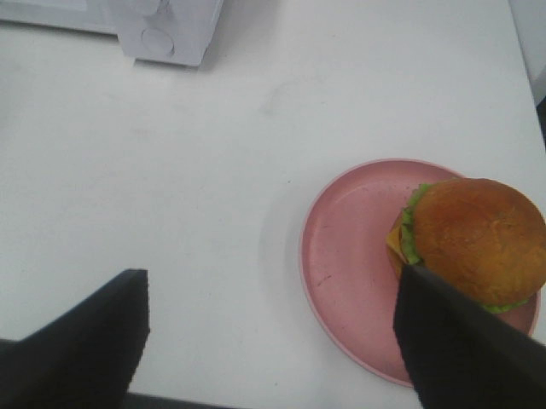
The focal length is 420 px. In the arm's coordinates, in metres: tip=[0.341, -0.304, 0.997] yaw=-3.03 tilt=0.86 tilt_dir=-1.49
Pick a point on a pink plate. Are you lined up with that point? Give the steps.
Pink plate: at (350, 256)
Spot straight below the gripper: (255, 378)
Error right in the image: about 0.088 m
Error up in the image: about 0.105 m
Image right, in the arm's axes = (cos(yaw), sin(yaw)) = (cos(-3.03), sin(-3.03)) = (-0.994, -0.111)
Image up, in the arm's axes = (-sin(yaw), cos(yaw)) = (0.111, -0.994)
Move = error right * image right + error up * image up = 0.088 * (-0.994, -0.111) + 0.105 * (0.111, -0.994) = (-0.076, -0.114) m
Target = tip + move = (0.341, -0.304) + (-0.076, -0.114) = (0.265, -0.418) m
Length of the move = sqrt((-0.076)^2 + (-0.114)^2) = 0.137 m
Lined up (within 0.02 m)? 0.137 >= 0.02, so no
